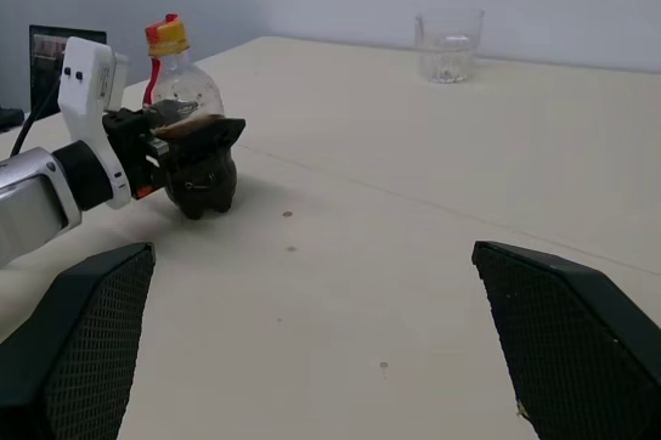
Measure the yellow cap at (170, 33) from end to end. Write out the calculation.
Real size ~ 2.8 cm
Endpoints: (147, 40), (185, 30)
Size in the image = sqrt((185 - 147)**2 + (40 - 30)**2) = 39 px
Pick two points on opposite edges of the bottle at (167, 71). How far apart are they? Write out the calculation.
Real size ~ 6.8 cm
Endpoints: (146, 31), (190, 115)
Size in the image = sqrt((190 - 146)**2 + (115 - 31)**2) = 95 px
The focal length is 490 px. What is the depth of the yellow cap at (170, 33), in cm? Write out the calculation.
Depth = focal length * real size / size in the image = 490 * 2.8 / 39 = 35.2 cm
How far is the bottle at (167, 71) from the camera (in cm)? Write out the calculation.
Depth = focal length * real size / size in the image = 490 * 6.8 / 95 = 35.1 cm
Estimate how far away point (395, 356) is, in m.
0.274
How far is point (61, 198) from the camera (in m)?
0.316
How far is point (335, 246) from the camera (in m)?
0.369
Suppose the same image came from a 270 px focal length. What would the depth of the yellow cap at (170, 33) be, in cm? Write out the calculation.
Depth = focal length * real size / size in the image = 270 * 2.8 / 39 = 19.4 cm
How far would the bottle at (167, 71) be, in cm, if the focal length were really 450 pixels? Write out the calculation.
Depth = focal length * real size / size in the image = 450 * 6.8 / 95 = 32.2 cm
